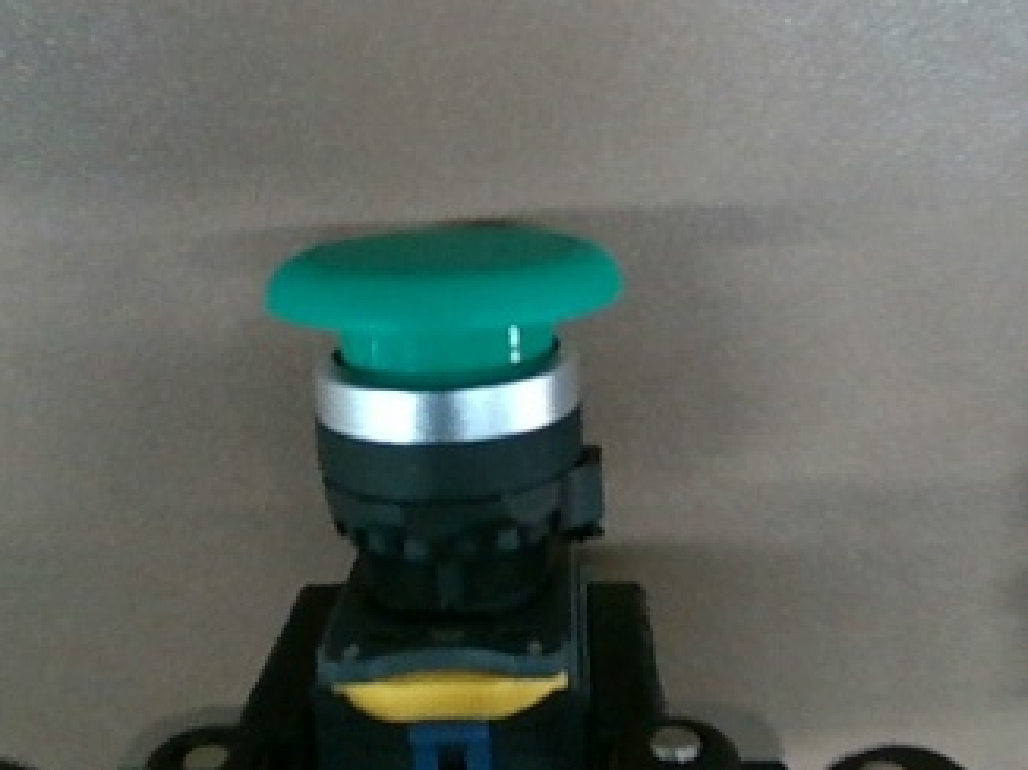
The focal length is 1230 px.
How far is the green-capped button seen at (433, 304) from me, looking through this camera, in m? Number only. 0.131
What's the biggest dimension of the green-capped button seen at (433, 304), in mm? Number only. 38
